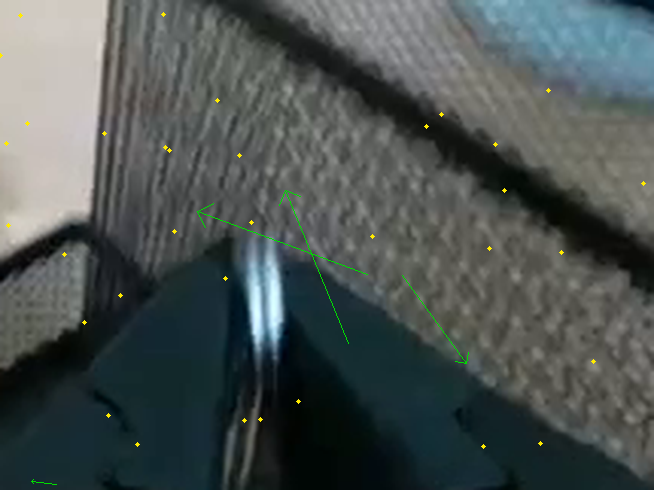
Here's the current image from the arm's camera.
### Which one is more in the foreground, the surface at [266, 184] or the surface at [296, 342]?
The surface at [296, 342]

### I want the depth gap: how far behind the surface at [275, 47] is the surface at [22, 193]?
10.3 centimetres

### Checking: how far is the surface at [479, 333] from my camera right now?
12.9 centimetres

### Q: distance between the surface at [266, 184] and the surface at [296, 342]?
5.1 centimetres

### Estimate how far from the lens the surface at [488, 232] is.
11.9 centimetres

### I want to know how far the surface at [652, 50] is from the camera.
14.7 centimetres

